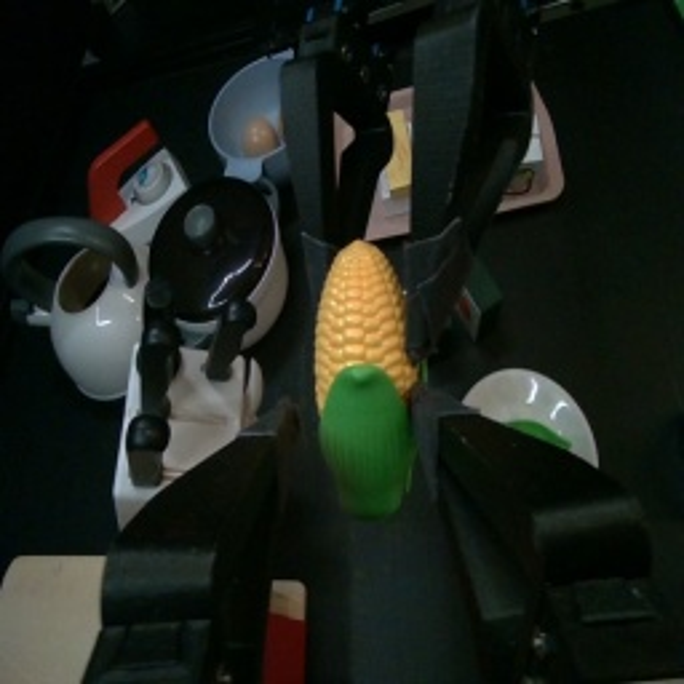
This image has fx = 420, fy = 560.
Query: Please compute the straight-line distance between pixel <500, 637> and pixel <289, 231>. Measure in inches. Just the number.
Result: 14.3
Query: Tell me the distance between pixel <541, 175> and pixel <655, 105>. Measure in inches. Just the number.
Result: 5.4
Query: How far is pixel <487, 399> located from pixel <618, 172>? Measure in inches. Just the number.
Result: 8.4
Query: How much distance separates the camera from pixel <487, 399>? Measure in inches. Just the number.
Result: 12.6
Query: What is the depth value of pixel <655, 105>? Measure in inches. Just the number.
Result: 15.5
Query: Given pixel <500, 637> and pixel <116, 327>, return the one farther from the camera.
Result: pixel <116, 327>
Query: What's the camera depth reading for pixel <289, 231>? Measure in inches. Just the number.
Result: 16.6
